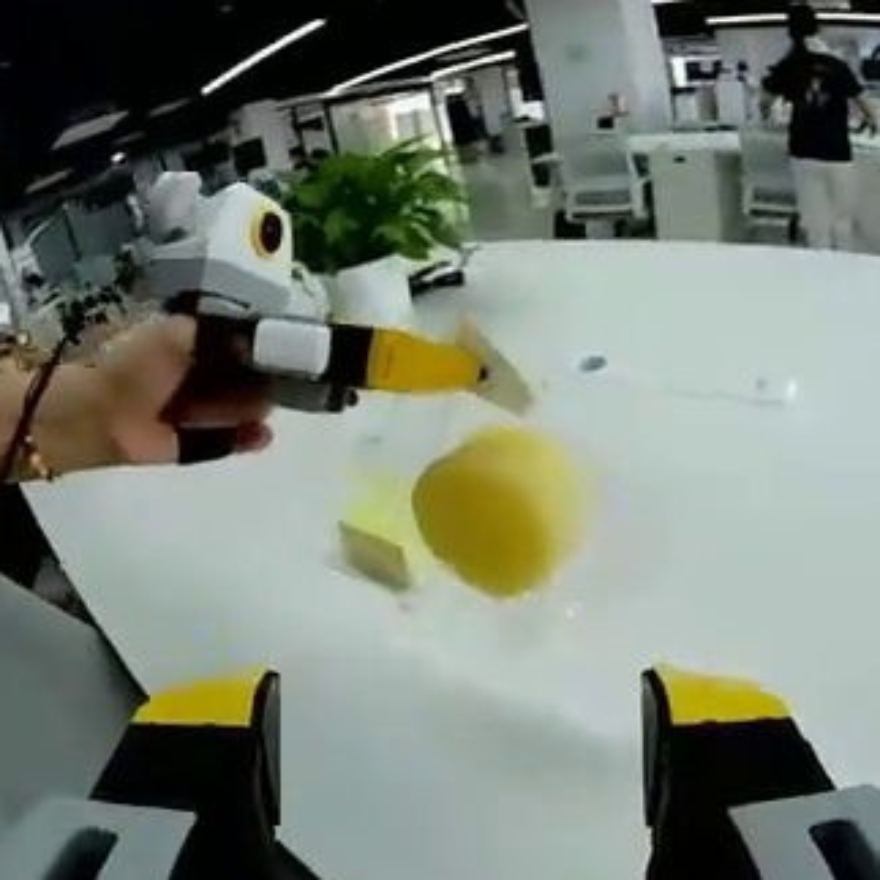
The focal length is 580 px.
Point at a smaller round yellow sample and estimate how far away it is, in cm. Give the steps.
Pixel: (499, 508)
Edge pixels: (437, 556), (573, 466)
Size in the image = √((573 − 437)² + (556 − 466)²) = 163 px
Actual size ≈ 7.4 cm
Distance from the camera = focal length × actual size / size in the image = 580 × 7.4 / 163 = 26.3 cm
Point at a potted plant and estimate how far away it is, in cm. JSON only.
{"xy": [366, 213], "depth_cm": 88.3}
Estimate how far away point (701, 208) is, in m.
2.890
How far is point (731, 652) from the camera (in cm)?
32.0
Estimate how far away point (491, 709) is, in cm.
33.2
